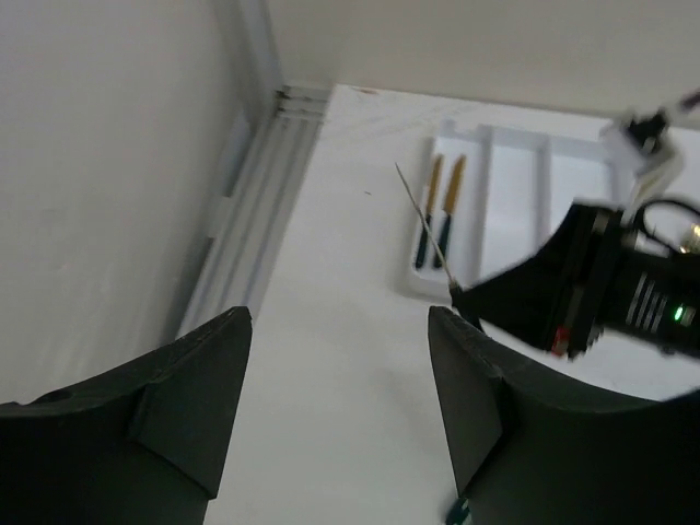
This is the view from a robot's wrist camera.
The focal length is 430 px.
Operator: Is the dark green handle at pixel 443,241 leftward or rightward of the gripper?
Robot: Right
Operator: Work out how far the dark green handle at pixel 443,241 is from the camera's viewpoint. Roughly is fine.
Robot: 553 millimeters
